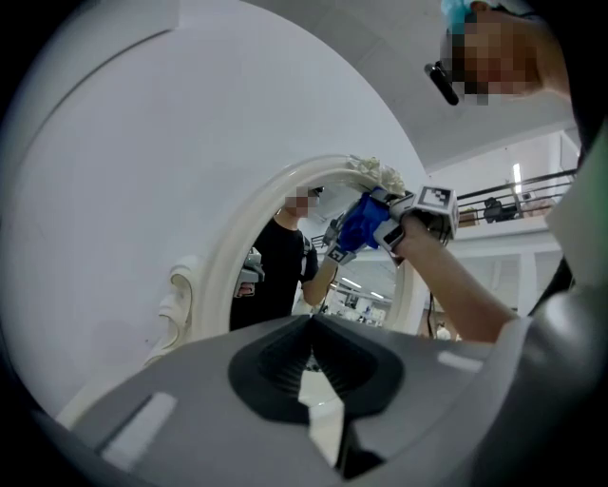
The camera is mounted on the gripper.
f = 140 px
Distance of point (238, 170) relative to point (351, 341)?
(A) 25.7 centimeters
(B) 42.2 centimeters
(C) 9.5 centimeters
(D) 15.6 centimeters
(A) 25.7 centimeters
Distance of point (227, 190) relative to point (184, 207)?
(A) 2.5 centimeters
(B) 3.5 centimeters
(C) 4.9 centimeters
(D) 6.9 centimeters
(D) 6.9 centimeters
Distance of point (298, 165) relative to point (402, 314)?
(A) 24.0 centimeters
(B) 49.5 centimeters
(B) 49.5 centimeters
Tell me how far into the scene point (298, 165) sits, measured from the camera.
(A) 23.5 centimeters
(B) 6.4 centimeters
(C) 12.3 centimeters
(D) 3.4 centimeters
(A) 23.5 centimeters
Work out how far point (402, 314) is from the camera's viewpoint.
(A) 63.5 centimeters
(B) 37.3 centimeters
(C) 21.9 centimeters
(B) 37.3 centimeters
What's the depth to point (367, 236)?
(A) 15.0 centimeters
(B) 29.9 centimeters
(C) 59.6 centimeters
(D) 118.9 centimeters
(B) 29.9 centimeters
